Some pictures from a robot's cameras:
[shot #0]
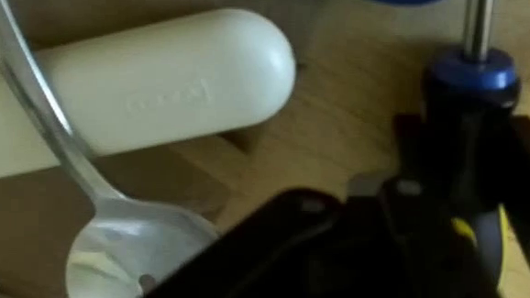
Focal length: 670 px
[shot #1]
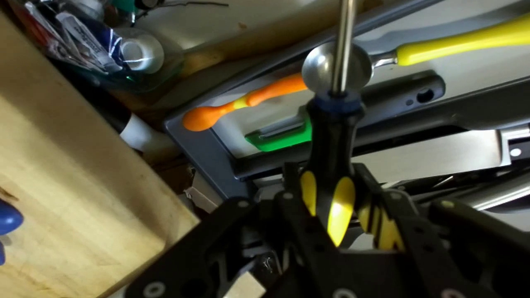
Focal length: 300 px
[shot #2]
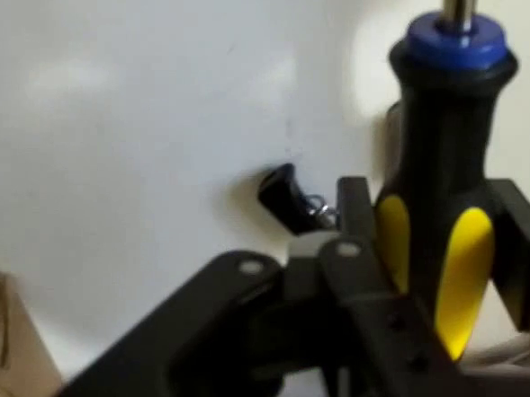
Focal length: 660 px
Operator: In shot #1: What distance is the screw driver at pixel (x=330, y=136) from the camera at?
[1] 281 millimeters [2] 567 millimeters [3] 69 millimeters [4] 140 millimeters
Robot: [4] 140 millimeters
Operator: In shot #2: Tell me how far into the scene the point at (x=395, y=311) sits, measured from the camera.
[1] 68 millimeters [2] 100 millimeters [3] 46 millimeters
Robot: [2] 100 millimeters
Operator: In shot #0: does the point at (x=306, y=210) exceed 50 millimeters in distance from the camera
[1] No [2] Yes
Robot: [2] Yes
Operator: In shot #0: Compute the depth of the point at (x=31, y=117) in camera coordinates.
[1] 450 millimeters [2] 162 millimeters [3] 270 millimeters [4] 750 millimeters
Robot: [2] 162 millimeters
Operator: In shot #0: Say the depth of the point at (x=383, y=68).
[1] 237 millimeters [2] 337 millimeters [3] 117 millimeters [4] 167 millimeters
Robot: [4] 167 millimeters
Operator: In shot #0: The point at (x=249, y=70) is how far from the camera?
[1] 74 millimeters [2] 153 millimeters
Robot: [2] 153 millimeters
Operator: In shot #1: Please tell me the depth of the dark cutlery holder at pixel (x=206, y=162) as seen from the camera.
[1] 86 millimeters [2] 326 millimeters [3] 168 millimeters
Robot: [2] 326 millimeters
